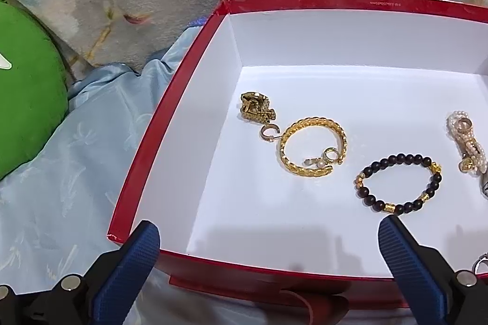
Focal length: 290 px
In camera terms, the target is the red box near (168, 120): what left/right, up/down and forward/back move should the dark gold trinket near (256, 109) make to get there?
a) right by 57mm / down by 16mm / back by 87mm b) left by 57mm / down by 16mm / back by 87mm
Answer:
b
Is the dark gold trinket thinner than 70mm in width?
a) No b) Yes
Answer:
b
